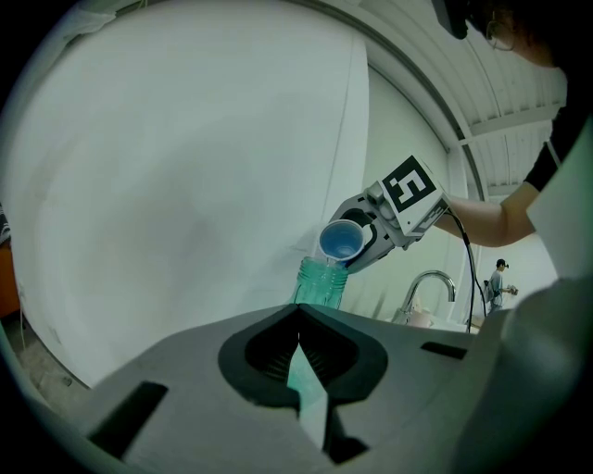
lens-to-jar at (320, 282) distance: 16 centimeters
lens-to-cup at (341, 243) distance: 24 centimeters
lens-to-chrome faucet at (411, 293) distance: 35 centimeters
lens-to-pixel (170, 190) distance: 20 centimeters
